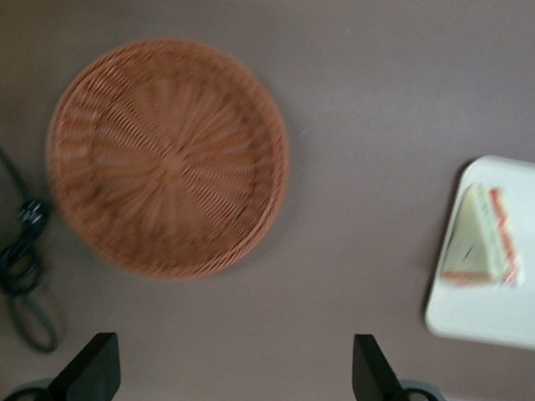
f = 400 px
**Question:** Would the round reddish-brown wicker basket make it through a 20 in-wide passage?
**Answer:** yep

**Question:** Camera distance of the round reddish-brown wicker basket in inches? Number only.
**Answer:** 20.8

